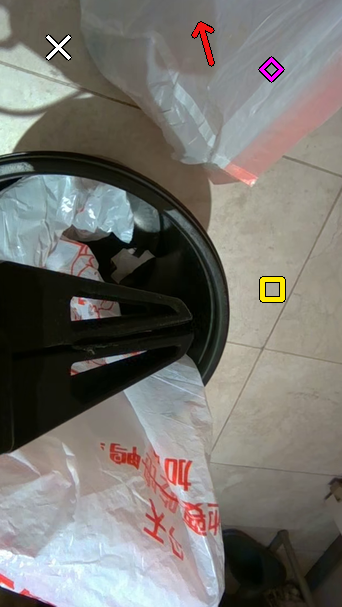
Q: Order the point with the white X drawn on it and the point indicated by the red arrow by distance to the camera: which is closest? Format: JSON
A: {"result": "point indicated by the red arrow"}
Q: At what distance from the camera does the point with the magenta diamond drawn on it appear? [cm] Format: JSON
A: {"result_cm": 21.6}
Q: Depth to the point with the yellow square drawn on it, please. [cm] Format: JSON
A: {"result_cm": 63.0}
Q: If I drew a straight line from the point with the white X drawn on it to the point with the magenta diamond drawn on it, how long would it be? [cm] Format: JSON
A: {"result_cm": 31.7}
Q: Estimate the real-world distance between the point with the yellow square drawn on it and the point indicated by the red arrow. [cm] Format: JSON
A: {"result_cm": 45.1}
